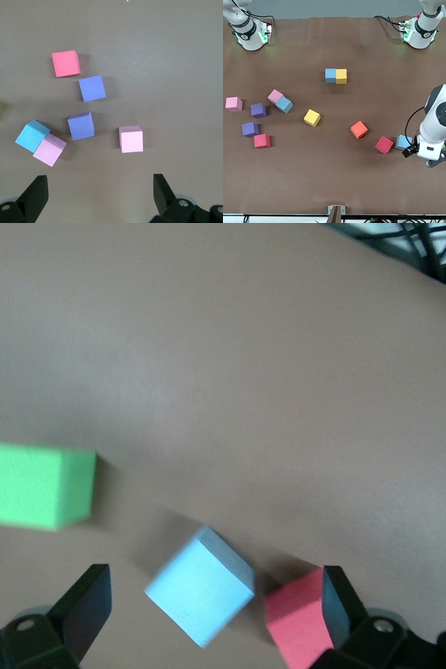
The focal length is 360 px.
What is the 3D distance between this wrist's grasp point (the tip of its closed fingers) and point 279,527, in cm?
17.7

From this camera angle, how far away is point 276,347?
13.10 inches

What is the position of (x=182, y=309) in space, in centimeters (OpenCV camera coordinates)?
(-3.8, -12.7, 34.0)

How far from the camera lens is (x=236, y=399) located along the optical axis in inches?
13.21

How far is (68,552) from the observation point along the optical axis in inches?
13.68

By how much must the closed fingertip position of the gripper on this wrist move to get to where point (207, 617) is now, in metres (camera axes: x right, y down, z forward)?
(-0.009, 0.069, 0.114)

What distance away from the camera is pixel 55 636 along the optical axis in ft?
0.329

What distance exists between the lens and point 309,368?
330mm

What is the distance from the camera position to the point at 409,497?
1.058ft

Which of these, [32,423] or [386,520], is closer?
[386,520]

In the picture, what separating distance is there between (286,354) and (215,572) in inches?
7.93

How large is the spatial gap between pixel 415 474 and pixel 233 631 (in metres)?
0.224

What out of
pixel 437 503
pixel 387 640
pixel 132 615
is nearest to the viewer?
pixel 387 640

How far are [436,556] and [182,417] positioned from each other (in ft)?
0.880

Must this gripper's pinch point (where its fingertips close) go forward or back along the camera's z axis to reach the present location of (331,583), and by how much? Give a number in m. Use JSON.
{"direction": "back", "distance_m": 0.032}

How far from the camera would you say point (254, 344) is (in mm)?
334

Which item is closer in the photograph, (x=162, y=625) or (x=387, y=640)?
(x=387, y=640)

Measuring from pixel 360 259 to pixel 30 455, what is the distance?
1.094 feet

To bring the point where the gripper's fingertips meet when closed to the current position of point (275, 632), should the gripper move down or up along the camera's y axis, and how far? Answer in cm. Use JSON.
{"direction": "down", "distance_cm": 8.0}

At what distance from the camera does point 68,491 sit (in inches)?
11.89

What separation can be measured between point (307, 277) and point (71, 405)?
0.827ft

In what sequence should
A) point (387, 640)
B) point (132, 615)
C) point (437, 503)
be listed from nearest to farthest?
point (387, 640) → point (437, 503) → point (132, 615)

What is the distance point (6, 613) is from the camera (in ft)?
1.153

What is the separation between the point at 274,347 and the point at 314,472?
0.122 m

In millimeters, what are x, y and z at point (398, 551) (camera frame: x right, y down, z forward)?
(163, 97, 323)

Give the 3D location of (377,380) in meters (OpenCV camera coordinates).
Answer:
(0.142, -0.060, 0.325)
